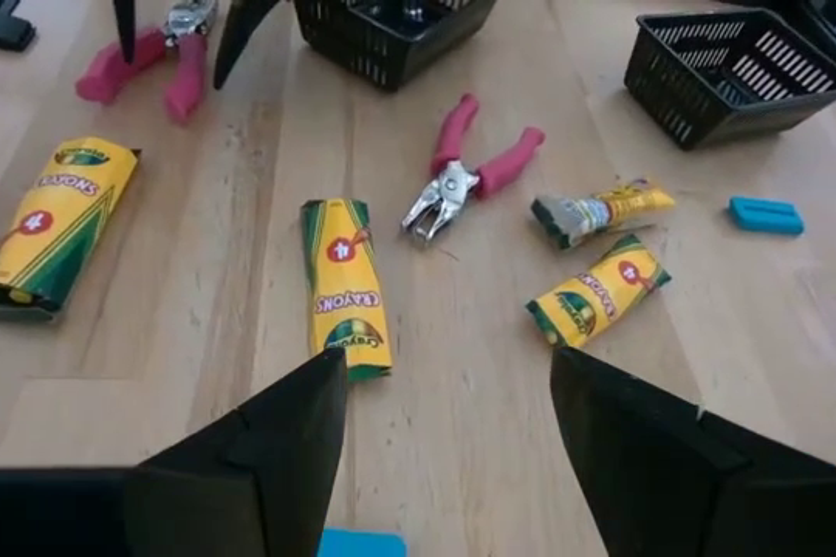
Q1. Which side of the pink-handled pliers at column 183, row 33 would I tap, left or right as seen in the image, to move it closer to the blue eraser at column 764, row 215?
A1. left

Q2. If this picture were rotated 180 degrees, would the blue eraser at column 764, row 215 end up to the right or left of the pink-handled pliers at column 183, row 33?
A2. left

